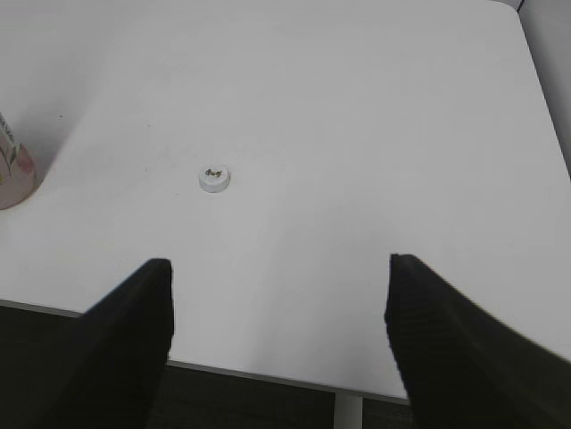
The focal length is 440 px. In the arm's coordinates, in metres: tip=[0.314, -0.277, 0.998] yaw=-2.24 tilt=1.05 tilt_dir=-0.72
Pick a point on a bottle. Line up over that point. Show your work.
Bottle: pixel (19, 180)
Where the gripper would land: (246, 424)
Gap right in the picture ≈ -0.204 m
Gap up in the picture ≈ 0.189 m
Picture right, in the arm's axes = (cos(yaw), sin(yaw)) = (cos(-2.24), sin(-2.24)) = (-0.620, -0.784)
Picture up, in the arm's axes = (-sin(yaw), cos(yaw)) = (0.784, -0.620)
Move = gap right · picture right + gap up · picture up = -0.204 · (-0.620, -0.784) + 0.189 · (0.784, -0.620) = (0.275, 0.043) m
Goal = tip + move = (0.314, -0.277) + (0.275, 0.043) = (0.589, -0.234) m
Length of the move = √(0.275² + 0.043²) = 0.278 m
Lined up before moving (within 0.02 m)? 0.278 ≥ 0.02, so no
